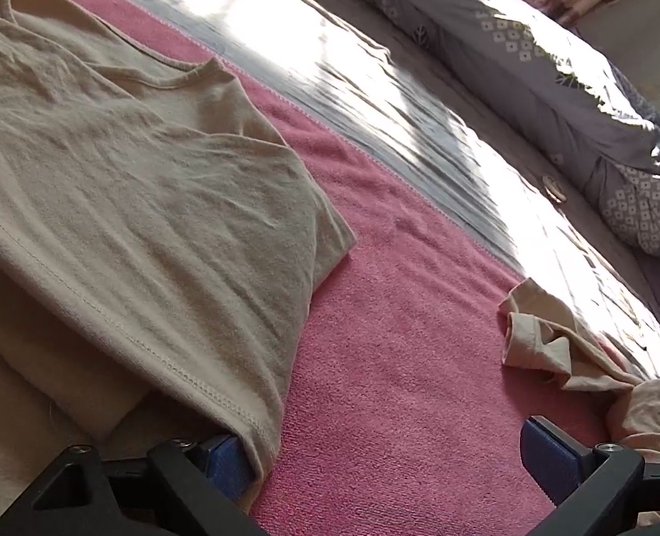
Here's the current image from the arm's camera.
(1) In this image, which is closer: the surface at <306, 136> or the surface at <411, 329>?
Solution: It's the surface at <411, 329>.
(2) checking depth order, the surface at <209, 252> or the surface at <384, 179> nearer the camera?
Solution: I'd say the surface at <209, 252>.
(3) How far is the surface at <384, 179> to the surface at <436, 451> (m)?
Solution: Approximately 0.214 m.
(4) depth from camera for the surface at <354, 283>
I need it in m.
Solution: Somewhere near 0.248 m.
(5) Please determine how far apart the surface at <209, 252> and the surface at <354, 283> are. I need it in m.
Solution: 0.099 m or so.
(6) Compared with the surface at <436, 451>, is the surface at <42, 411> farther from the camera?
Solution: No
